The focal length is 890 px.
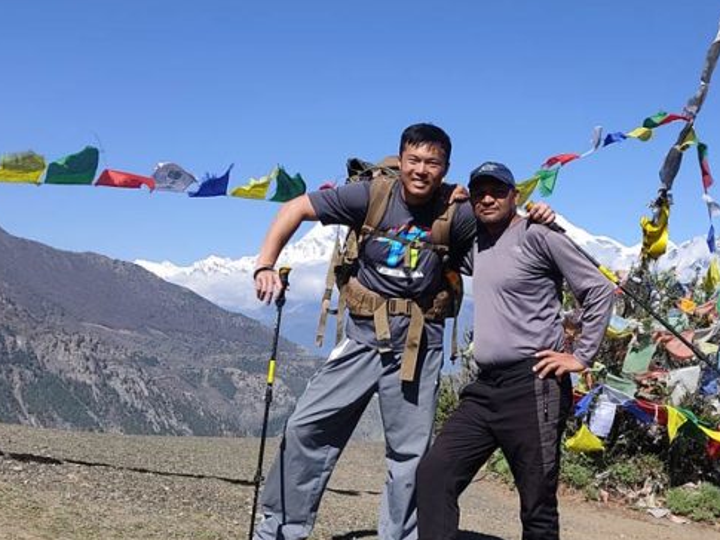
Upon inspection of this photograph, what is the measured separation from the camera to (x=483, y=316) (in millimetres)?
5059

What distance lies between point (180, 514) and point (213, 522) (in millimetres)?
333

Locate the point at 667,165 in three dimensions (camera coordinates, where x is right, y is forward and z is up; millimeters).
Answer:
(3784, 10530, 1277)

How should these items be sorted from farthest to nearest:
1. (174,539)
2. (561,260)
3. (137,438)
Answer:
(137,438) → (174,539) → (561,260)

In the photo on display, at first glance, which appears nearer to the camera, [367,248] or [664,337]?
[367,248]

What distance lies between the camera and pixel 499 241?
5137mm

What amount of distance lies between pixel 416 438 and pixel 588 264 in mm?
1494

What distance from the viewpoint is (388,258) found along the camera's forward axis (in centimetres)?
538

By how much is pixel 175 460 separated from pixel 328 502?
2.88 metres

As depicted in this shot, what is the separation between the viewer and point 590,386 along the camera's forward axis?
11.0m

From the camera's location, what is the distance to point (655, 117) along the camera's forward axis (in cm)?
1034

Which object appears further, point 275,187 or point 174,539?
point 275,187

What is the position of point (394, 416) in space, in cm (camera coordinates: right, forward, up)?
(22, 546, -88)

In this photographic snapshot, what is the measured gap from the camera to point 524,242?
16.5 feet

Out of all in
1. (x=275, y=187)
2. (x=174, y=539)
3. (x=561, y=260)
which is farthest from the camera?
(x=275, y=187)

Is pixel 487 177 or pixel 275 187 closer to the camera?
pixel 487 177

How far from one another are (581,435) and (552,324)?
20.2 ft

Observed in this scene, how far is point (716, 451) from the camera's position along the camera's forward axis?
10821 millimetres

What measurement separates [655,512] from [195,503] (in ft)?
18.7

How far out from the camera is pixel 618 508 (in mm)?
10758

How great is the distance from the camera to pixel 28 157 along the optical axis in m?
10.0

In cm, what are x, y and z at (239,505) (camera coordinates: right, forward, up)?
(-99, 806, -202)

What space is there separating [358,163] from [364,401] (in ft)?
4.83
